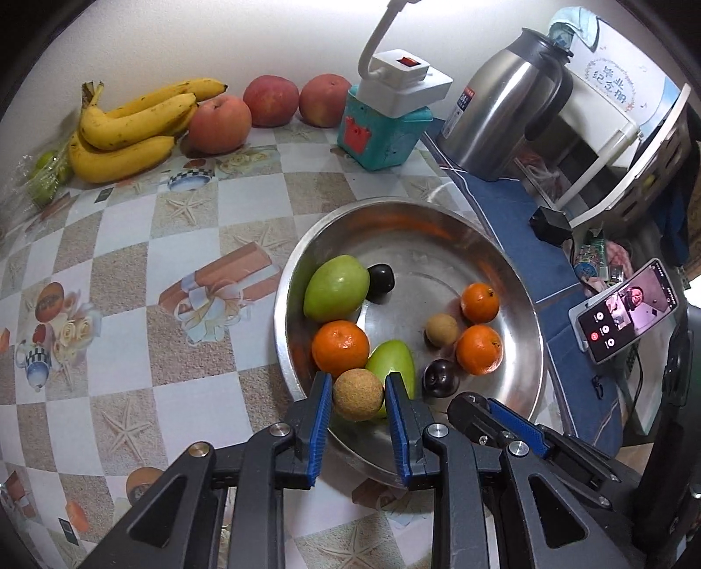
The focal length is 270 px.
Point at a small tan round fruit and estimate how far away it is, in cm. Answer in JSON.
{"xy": [359, 394], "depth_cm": 11.8}
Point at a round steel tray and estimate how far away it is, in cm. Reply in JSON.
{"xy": [434, 251], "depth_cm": 24.9}
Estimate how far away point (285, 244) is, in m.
0.212
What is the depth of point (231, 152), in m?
0.242
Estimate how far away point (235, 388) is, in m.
0.161
